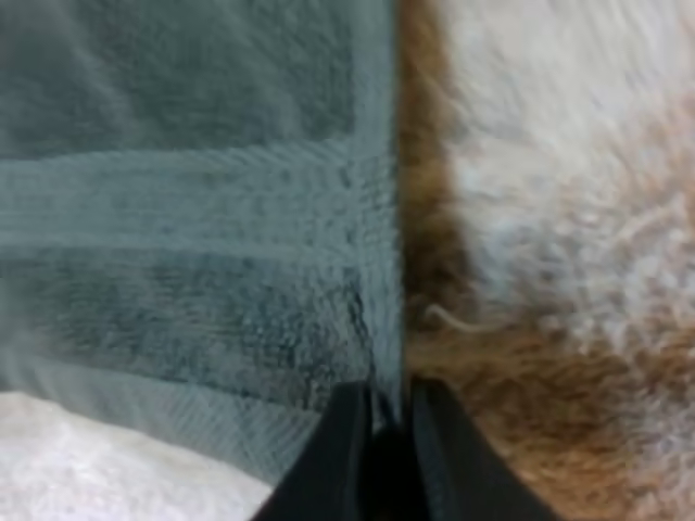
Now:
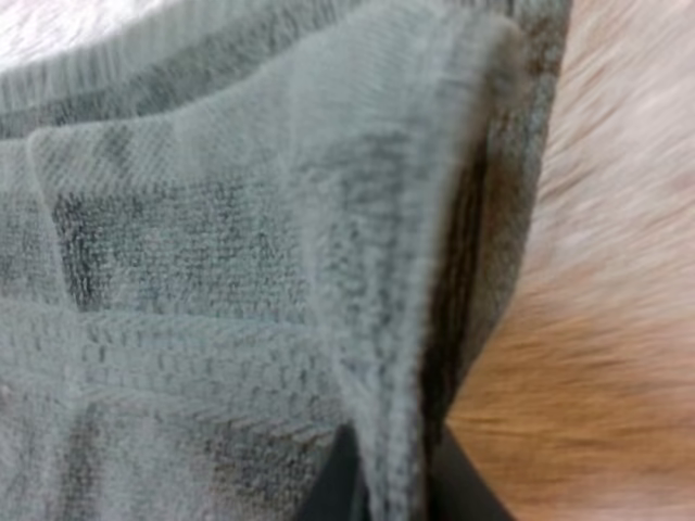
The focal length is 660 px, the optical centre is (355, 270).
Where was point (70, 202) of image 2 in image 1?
out of view
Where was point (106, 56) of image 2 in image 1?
out of view
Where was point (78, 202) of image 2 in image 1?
out of view
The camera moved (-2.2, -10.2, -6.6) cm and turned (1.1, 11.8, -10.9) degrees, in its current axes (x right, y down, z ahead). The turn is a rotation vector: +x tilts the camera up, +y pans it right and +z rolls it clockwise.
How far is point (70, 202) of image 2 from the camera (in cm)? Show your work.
In image 1: out of view, so can't triangulate
Depth by eye ≈ 16.9 cm
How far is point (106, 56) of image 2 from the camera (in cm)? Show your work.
In image 1: out of view, so can't triangulate
Depth by eye ≈ 16.1 cm
